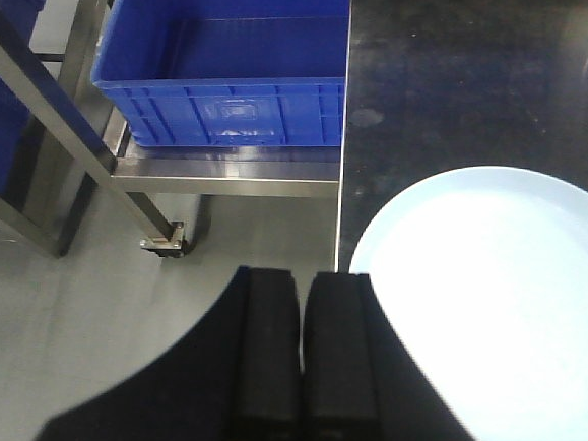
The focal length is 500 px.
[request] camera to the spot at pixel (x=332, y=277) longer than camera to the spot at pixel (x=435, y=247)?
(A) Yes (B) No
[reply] B
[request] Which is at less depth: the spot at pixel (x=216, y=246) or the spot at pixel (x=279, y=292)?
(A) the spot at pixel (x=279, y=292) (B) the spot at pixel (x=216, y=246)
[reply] A
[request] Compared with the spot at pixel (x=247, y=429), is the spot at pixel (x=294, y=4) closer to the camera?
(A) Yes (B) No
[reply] B
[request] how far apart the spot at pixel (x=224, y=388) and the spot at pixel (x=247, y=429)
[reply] 8 mm
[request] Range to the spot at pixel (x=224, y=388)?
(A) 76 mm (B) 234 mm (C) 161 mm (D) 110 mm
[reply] A
